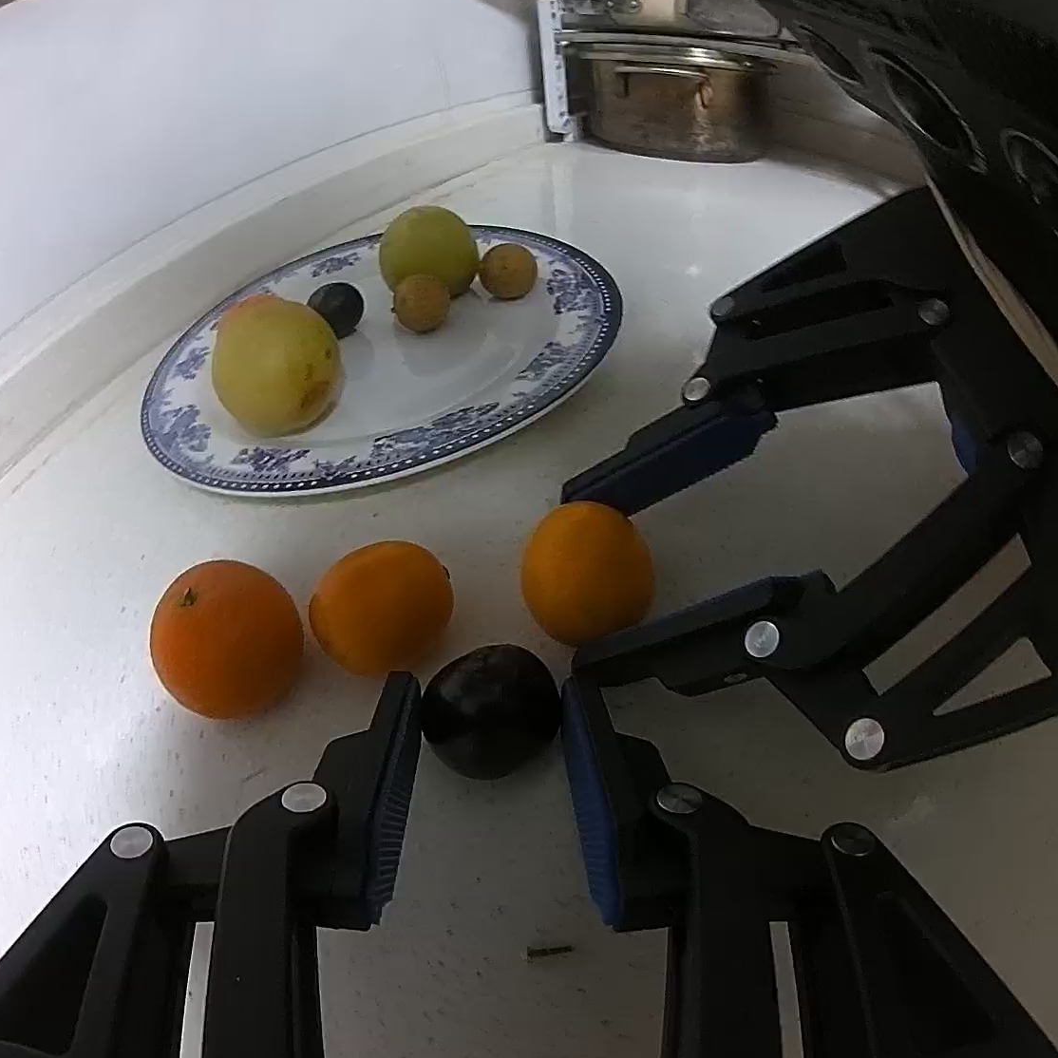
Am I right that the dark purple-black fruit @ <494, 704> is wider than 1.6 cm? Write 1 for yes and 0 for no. 1
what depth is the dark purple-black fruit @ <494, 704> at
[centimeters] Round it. 11 cm
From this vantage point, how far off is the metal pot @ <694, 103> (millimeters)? 381 mm
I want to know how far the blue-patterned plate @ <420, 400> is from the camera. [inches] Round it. 8 in
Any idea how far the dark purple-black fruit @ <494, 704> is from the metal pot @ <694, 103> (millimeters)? 527 mm
